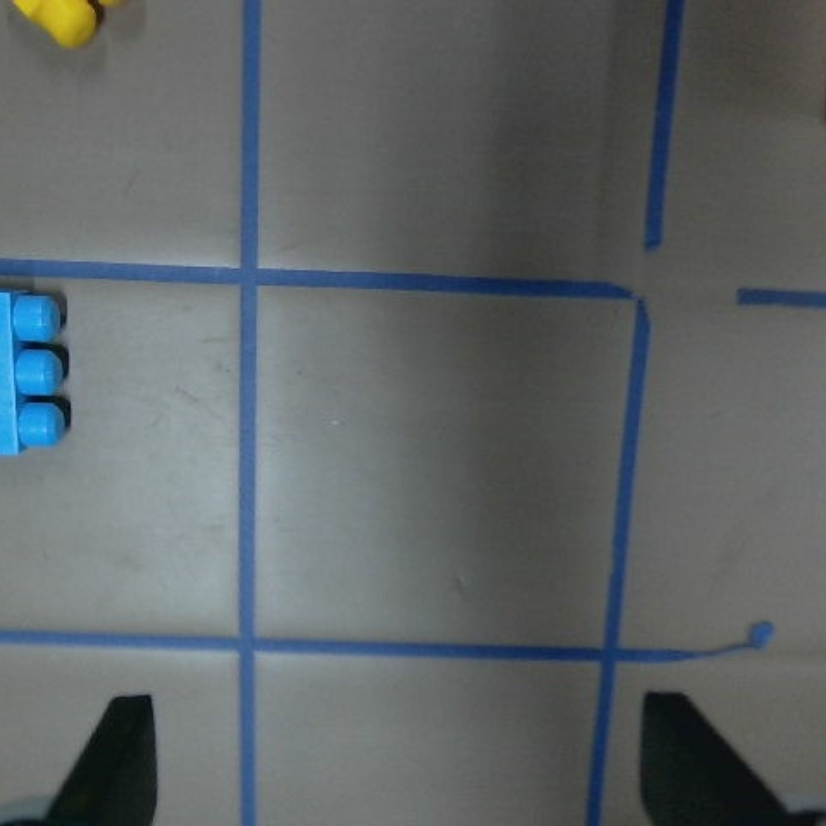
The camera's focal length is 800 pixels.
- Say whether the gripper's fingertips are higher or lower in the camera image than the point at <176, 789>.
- higher
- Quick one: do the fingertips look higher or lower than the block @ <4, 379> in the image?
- lower
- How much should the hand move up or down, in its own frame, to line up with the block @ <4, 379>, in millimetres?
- up by 45 mm
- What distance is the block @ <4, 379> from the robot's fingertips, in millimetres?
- 369 mm
